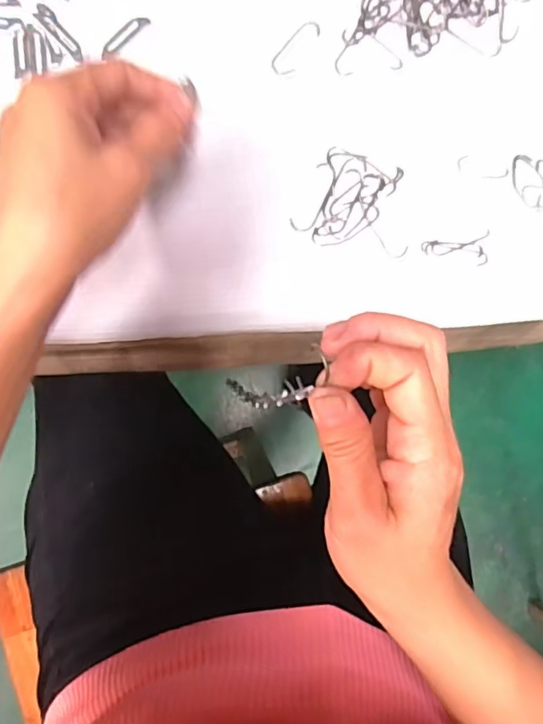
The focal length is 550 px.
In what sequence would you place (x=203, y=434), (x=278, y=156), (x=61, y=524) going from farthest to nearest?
(x=203, y=434) → (x=61, y=524) → (x=278, y=156)

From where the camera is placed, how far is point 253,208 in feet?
1.14

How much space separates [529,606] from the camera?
1.14 m

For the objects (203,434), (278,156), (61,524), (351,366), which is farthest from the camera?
(203,434)

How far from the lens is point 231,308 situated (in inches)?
13.41

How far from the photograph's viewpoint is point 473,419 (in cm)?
114.0

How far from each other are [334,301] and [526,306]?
0.447ft

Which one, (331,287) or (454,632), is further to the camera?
(331,287)

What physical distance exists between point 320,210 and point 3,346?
216 millimetres

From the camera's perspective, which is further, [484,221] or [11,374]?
[484,221]

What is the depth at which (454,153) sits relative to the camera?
37.0 centimetres

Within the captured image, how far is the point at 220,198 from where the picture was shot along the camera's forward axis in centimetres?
34.4

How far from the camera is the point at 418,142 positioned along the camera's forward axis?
0.36 m

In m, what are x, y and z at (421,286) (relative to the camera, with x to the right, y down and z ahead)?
(0.099, -0.050, 0.362)

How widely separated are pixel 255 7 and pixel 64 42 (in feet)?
0.41

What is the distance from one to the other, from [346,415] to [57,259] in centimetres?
12.9

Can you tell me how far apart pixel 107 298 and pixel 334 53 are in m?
0.22

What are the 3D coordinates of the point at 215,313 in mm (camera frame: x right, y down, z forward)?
(-35, -30, 338)

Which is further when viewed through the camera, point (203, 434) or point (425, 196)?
point (203, 434)

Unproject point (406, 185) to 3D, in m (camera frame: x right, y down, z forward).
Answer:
(0.089, -0.116, 0.361)

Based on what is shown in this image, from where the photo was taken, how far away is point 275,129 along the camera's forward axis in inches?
13.89

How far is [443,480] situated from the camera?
0.21m

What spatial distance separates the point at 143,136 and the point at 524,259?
0.26 m
